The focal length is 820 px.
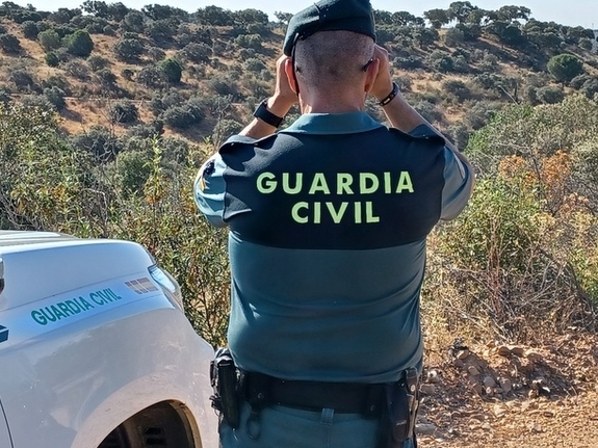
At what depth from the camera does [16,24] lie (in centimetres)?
3812

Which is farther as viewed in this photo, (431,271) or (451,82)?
(451,82)

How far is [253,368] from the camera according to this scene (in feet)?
6.72

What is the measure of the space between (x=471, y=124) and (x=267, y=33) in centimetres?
1804

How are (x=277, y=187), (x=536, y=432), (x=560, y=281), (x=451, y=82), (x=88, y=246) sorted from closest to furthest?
1. (x=277, y=187)
2. (x=88, y=246)
3. (x=536, y=432)
4. (x=560, y=281)
5. (x=451, y=82)

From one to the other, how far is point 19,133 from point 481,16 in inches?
1598

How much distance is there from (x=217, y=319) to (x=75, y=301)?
3.44 m

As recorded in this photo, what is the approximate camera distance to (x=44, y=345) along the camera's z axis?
6.51 feet

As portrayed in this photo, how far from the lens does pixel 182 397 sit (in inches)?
102

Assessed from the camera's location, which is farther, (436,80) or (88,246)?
(436,80)

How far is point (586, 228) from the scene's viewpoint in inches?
362

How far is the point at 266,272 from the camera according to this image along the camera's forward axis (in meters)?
1.96

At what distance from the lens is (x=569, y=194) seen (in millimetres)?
10673

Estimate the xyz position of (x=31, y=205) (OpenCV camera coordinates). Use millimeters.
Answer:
(-2019, -142, 6104)

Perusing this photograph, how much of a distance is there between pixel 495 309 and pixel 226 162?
4994 millimetres

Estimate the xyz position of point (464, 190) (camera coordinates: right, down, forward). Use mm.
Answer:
(412, -83, 2073)

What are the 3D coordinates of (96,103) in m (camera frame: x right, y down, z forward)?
(-7.07, -4.21, 28.31)

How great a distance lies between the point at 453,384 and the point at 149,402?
344 centimetres

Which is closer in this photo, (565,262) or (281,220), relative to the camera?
(281,220)

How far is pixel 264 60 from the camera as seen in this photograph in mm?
36366

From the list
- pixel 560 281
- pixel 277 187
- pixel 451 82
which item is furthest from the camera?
pixel 451 82

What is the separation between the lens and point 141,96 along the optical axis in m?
30.6

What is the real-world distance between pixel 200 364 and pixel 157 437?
0.92ft
